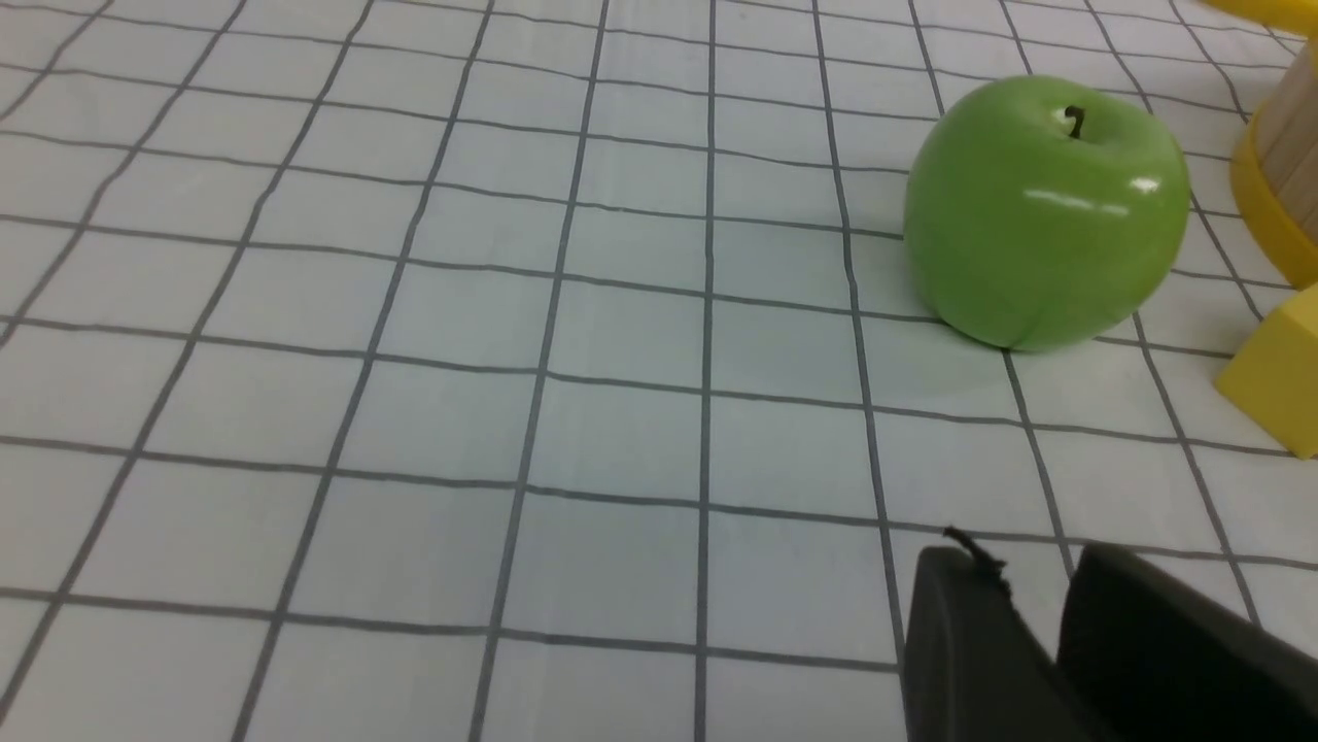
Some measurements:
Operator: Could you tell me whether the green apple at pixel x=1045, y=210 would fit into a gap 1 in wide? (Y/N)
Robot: N
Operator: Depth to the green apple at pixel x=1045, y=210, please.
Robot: ~25.1 cm
